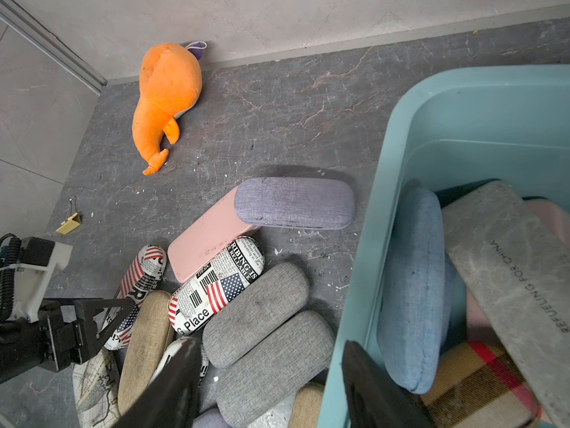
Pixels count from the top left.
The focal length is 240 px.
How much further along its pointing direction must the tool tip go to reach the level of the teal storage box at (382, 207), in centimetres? 7.1
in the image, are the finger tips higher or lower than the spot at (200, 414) Higher
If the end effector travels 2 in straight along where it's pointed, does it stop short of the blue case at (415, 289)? Yes
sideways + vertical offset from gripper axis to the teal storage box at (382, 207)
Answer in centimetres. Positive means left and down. (-6.5, -2.5)
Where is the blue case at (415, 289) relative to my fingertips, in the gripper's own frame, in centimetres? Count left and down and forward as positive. (-10.9, 4.4, 8.0)
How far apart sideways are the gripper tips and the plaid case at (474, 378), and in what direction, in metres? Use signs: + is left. -0.155
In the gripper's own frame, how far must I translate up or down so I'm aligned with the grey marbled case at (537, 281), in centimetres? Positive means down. 3.0
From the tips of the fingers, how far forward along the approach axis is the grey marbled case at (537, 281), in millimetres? 74
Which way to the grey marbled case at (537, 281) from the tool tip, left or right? right
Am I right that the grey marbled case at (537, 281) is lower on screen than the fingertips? No
